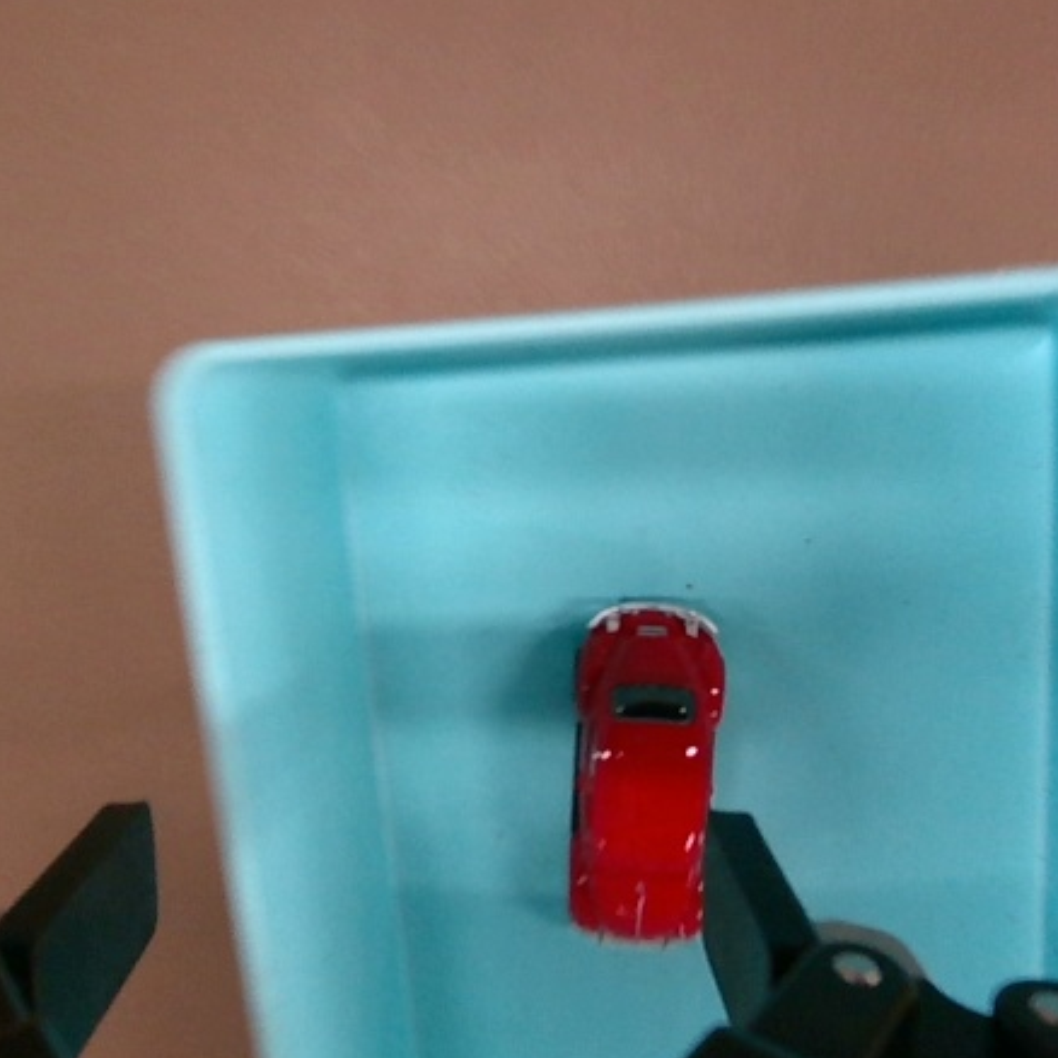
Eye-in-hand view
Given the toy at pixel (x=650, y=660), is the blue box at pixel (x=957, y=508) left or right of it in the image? right
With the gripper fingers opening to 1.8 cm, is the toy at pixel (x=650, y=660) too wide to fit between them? Yes.
